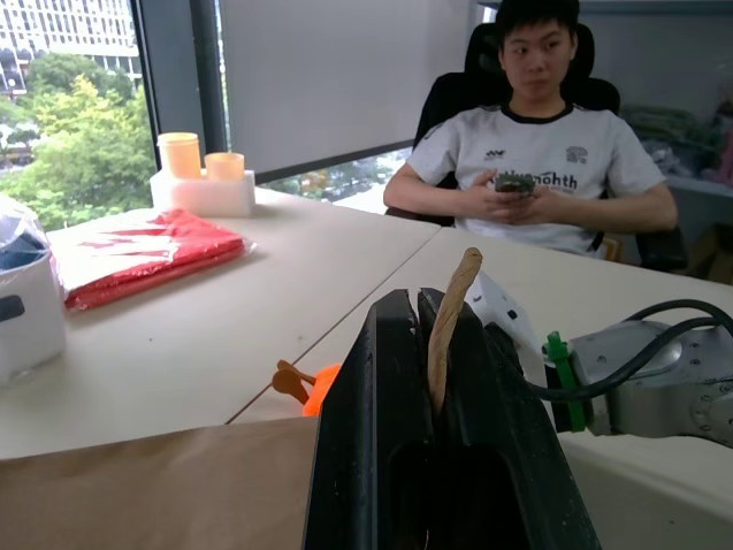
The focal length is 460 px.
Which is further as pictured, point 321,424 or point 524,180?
point 524,180

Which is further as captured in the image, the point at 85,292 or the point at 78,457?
the point at 85,292

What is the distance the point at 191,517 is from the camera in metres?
0.264

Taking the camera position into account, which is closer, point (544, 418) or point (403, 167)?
point (544, 418)

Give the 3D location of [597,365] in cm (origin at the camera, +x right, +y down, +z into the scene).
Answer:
(13.3, 5.2, 26.0)

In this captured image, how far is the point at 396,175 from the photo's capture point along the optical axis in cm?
107.0

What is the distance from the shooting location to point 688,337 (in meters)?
0.248

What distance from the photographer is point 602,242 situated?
1.010 meters

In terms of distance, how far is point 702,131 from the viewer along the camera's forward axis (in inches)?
49.75

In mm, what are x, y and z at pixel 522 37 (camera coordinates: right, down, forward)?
(313, -476, 907)

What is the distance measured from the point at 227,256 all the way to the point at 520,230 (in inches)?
24.05

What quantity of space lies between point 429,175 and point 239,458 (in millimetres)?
850

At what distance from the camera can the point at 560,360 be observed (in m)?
0.267

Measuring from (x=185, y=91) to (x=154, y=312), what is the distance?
542 millimetres

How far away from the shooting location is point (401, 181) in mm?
1035

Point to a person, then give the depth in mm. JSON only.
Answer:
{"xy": [535, 149], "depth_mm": 978}

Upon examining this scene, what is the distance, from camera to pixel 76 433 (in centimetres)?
32.9

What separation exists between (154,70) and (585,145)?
86.9 centimetres
